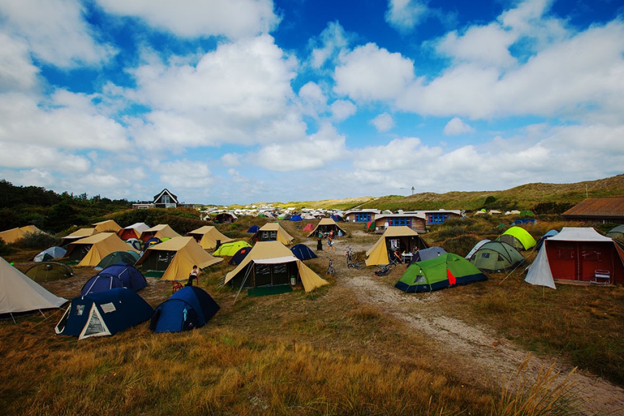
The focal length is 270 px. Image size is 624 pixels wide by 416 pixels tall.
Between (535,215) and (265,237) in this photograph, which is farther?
(535,215)

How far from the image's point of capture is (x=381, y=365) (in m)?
5.95

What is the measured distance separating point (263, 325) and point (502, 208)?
59.7 meters

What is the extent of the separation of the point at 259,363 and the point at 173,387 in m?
1.70

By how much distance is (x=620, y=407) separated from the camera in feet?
15.9

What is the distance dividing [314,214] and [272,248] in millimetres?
54088

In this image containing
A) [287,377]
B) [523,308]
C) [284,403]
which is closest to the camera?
[284,403]

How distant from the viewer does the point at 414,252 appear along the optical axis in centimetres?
1865

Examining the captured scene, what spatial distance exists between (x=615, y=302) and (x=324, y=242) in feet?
75.9

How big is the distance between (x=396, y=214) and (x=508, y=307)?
2878 centimetres

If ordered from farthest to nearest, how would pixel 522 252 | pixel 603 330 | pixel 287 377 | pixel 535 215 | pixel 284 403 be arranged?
1. pixel 535 215
2. pixel 522 252
3. pixel 603 330
4. pixel 287 377
5. pixel 284 403

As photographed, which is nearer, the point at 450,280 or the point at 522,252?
the point at 450,280

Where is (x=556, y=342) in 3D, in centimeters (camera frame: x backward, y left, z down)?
(-722, -654, 363)

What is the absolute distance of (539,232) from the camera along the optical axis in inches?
918

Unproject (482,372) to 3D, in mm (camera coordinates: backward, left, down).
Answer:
(-6072, -3846, 3706)

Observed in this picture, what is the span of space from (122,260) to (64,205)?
29.7 meters

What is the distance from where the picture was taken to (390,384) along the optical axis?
481 cm

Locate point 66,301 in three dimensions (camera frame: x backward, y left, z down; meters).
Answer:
(-11.83, 10.61, 4.07)

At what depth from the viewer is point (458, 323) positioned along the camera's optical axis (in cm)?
892

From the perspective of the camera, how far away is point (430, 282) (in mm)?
12210

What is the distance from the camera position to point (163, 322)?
940 cm

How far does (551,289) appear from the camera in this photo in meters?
11.4
